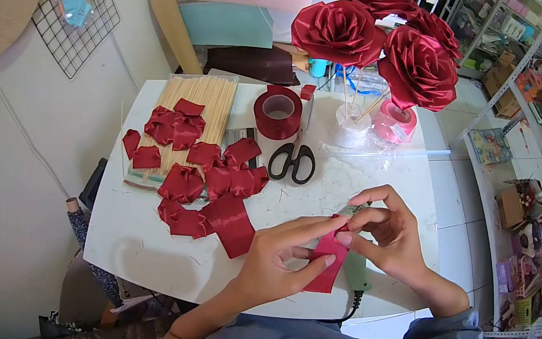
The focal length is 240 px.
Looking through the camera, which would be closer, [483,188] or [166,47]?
[483,188]

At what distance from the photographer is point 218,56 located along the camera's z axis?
1.325 metres

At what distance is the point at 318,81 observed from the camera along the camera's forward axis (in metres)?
1.346

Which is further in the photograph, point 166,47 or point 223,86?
point 166,47

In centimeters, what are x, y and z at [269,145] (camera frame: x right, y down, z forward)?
(-0.2, -3.9, 39.3)

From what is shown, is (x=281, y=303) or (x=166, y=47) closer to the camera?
(x=281, y=303)

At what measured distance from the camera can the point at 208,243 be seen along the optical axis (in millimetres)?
331

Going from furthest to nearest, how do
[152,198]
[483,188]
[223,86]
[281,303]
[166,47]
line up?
[166,47], [483,188], [223,86], [152,198], [281,303]

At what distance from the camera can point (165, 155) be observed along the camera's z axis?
0.370 metres

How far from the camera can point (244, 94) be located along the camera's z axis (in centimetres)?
44.3

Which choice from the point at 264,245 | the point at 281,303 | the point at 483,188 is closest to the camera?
the point at 264,245

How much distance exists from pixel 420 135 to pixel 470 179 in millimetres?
969

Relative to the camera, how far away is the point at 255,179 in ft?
1.195

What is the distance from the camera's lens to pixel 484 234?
84.0 cm

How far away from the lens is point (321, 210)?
34.9 centimetres

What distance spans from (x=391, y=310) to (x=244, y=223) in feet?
0.845

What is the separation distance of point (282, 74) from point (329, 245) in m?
1.276

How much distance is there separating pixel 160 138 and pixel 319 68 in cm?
122.2

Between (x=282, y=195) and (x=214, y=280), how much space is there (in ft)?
0.539

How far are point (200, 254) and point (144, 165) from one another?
0.167 m

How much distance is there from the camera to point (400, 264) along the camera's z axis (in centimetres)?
19.4

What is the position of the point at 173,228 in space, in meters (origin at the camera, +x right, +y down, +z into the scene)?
(-0.146, 0.091, 0.333)

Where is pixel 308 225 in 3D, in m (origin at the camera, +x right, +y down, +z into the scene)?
(0.032, 0.050, 0.206)
